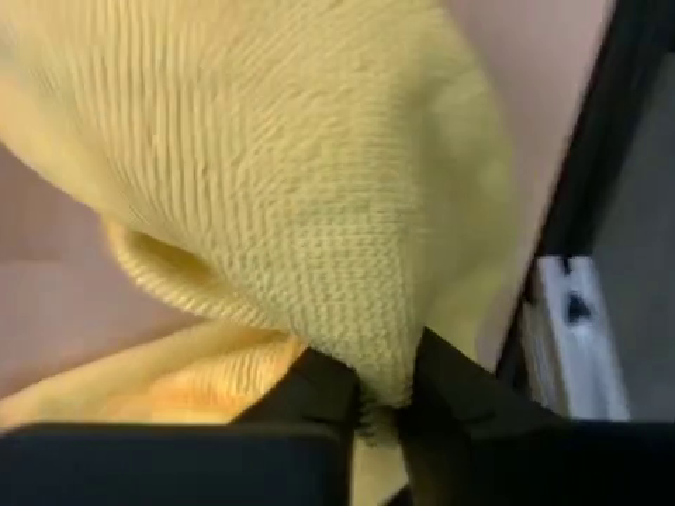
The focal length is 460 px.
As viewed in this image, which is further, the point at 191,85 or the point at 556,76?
the point at 556,76

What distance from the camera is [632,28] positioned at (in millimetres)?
126

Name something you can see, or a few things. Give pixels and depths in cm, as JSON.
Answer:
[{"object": "yellow towel", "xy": [303, 211], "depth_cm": 8.0}]

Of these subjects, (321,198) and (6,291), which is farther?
(6,291)

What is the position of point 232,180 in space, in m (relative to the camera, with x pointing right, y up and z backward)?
(-0.019, 0.013, -0.082)

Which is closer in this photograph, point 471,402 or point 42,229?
point 471,402

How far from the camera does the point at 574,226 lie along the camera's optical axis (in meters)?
0.154

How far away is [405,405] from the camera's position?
8.4 centimetres

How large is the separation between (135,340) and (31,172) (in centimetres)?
5.5

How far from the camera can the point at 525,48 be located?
0.127 metres

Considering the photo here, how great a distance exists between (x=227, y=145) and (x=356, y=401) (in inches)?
2.01

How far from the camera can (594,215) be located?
153 mm

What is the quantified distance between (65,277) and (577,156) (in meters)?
0.156

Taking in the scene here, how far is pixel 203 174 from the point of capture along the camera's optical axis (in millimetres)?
83

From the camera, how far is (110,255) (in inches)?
4.83

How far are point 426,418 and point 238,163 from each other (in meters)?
0.055

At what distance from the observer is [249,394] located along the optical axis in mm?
122

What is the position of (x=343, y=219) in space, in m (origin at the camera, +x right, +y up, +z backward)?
(0.001, 0.006, -0.080)
